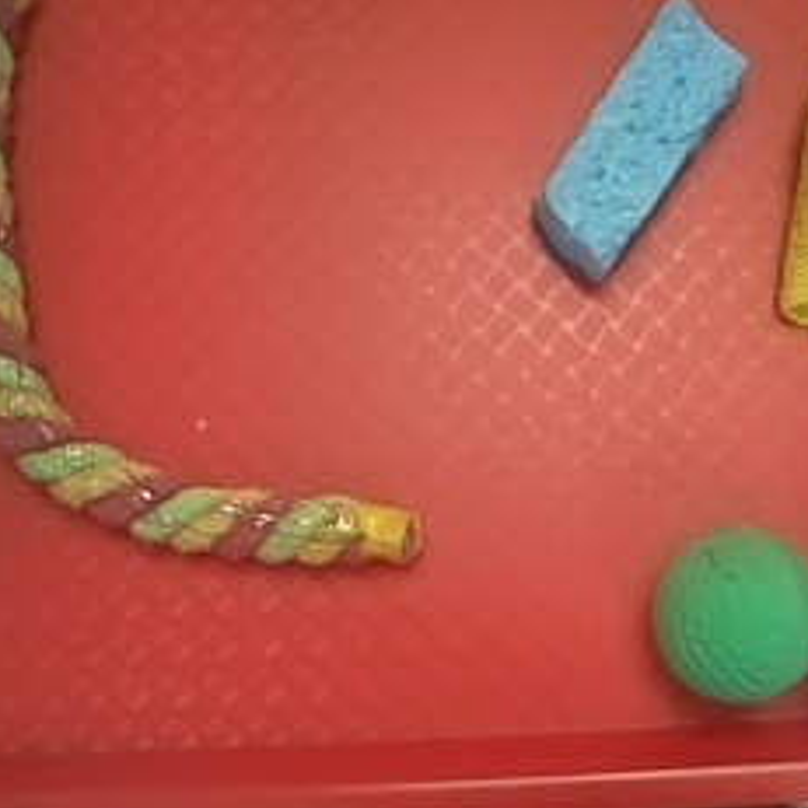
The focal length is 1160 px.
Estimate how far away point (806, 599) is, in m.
0.259
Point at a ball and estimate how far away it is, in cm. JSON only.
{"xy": [739, 610], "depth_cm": 25.5}
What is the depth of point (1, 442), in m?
0.286
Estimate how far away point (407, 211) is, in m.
0.296
